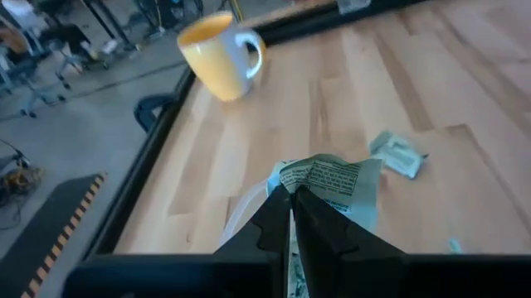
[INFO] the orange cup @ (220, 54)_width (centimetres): 11.6
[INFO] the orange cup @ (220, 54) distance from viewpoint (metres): 0.347
